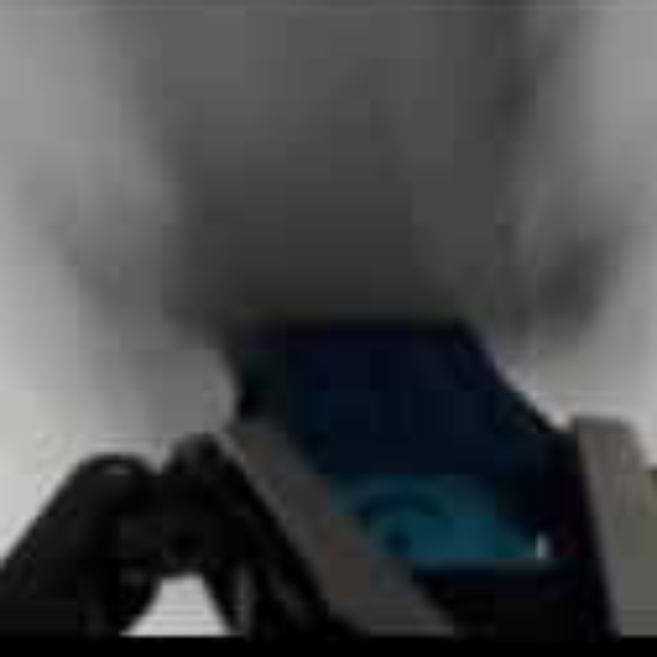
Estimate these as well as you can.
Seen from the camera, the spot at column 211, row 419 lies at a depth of 18 cm.
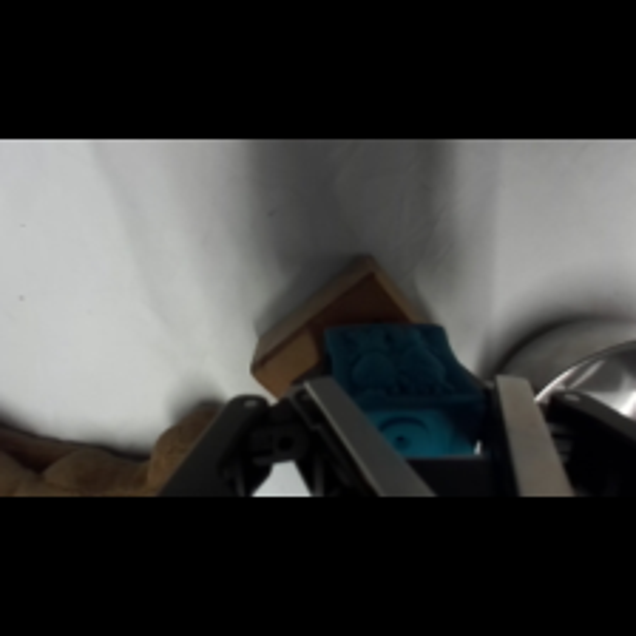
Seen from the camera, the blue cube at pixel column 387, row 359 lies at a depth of 13 cm.
